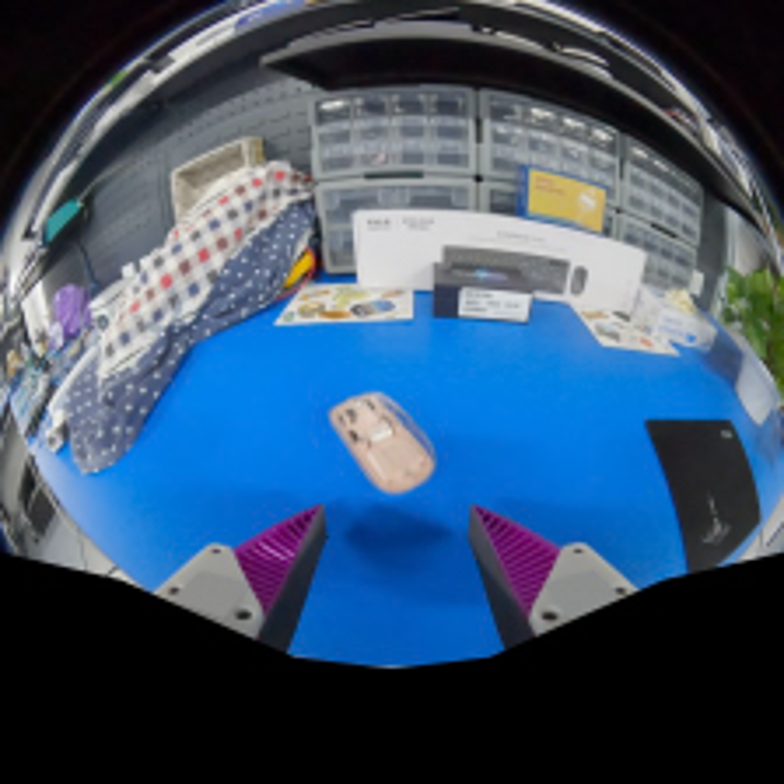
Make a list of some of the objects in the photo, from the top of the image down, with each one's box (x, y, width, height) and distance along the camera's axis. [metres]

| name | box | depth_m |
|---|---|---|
| checkered cloth | [98, 161, 214, 221] | 0.354 |
| yellow box | [522, 168, 84, 66] | 0.359 |
| clear plastic drawer | [315, 178, 161, 95] | 0.471 |
| clear plastic drawer | [480, 182, 136, 56] | 0.427 |
| small black box | [434, 262, 98, 56] | 0.398 |
| printed paper card | [276, 284, 137, 42] | 0.492 |
| printed paper card | [574, 308, 105, 49] | 0.406 |
| pink computer mouse | [329, 392, 105, 102] | 0.253 |

